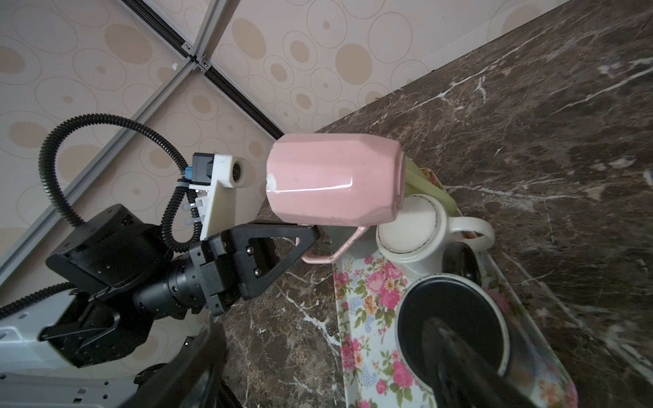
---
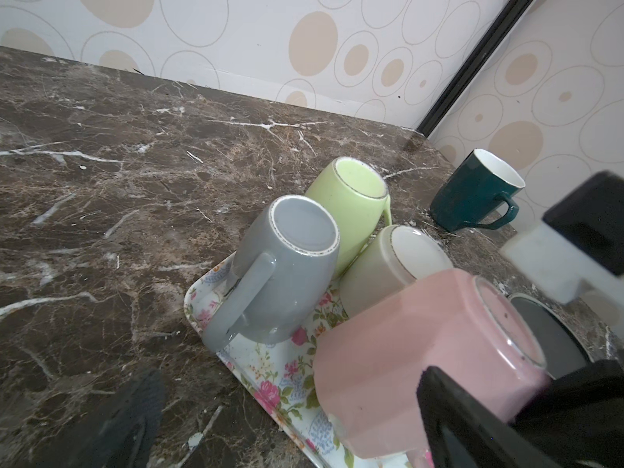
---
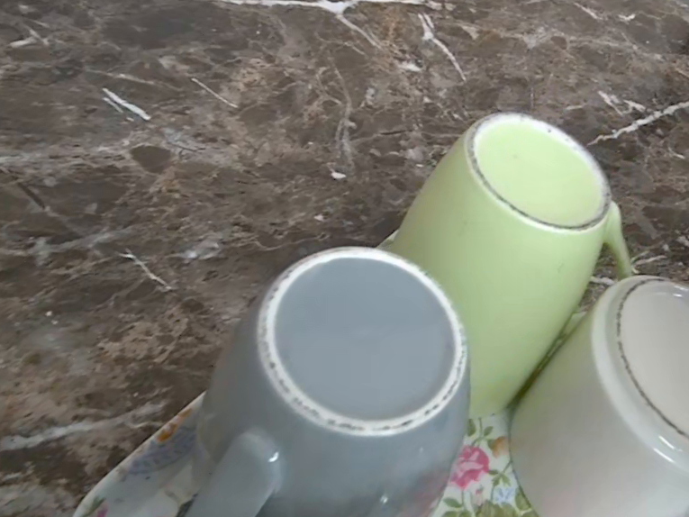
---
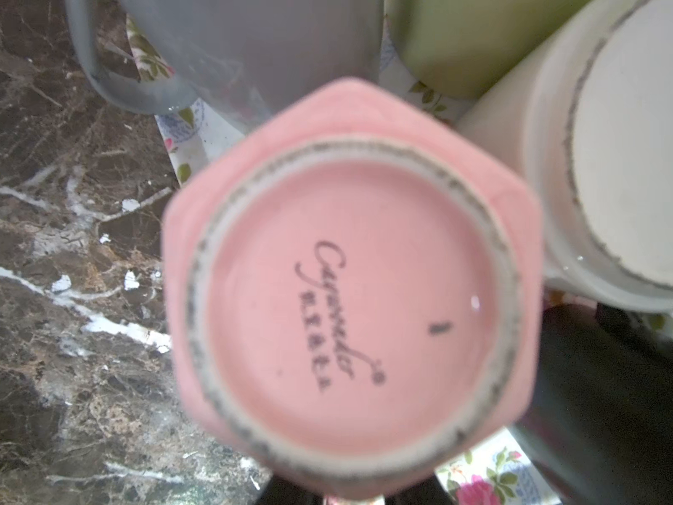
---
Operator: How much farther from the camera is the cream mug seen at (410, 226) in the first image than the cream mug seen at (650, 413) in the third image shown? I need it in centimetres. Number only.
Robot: 6.9
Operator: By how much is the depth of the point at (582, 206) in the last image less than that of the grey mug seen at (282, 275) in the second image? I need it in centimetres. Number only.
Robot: 10.2
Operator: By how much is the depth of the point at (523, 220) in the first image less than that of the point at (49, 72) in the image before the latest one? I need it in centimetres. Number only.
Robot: 8.8
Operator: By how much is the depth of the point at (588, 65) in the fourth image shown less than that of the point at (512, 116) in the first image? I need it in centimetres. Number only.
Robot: 26.8
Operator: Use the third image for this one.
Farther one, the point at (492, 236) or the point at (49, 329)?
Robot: point at (49, 329)
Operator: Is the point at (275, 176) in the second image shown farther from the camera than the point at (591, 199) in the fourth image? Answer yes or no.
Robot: yes
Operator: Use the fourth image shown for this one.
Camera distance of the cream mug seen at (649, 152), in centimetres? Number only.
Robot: 6.3
